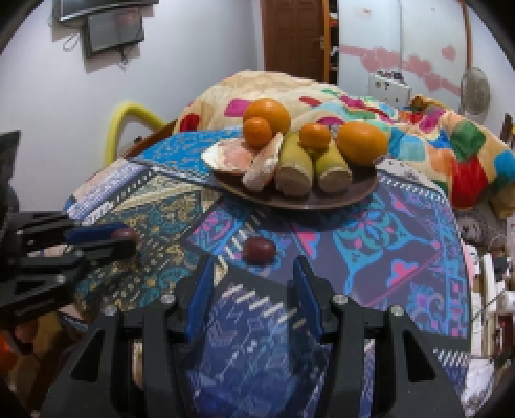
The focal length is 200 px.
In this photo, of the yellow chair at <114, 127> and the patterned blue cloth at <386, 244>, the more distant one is the yellow chair.
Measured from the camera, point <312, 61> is 72.5 inches away.
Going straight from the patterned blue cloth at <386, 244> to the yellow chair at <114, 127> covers 52.0 inches.
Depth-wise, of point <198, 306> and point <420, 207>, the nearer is point <198, 306>.
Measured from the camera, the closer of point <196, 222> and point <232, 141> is point <196, 222>.
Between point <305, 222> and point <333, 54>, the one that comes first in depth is point <305, 222>.
